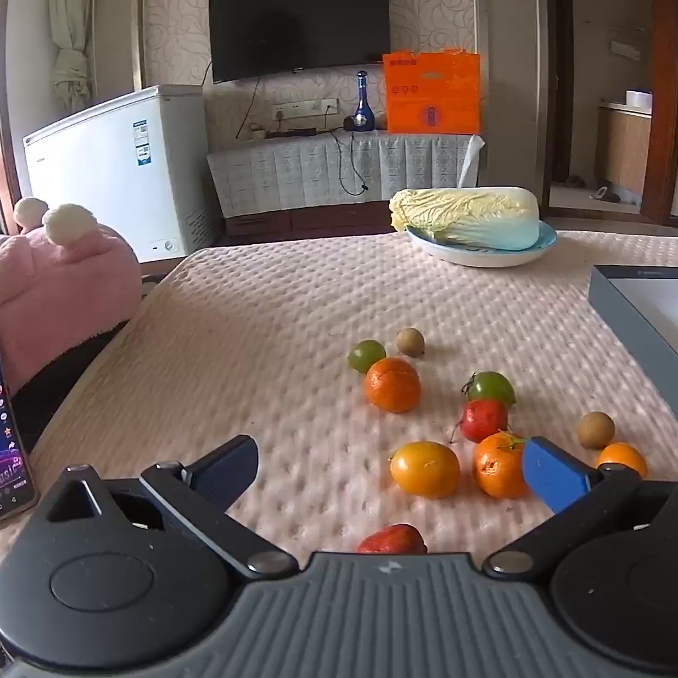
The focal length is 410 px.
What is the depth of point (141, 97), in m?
1.19
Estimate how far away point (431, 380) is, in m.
0.31
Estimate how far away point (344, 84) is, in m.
1.79
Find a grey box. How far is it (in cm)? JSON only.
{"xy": [645, 270], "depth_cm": 39.7}
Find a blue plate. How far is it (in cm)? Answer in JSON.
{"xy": [486, 256], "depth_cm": 45.4}
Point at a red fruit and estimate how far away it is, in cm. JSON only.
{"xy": [392, 541], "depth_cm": 17.1}
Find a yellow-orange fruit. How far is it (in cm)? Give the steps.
Location: (424, 469)
Edges: (390, 470), (460, 470)
Apparent span = 460 - 390 = 70 px
True span: about 3.9 cm
Depth = focal length * true span / apparent span = 410 * 3.9 / 70 = 22.8 cm
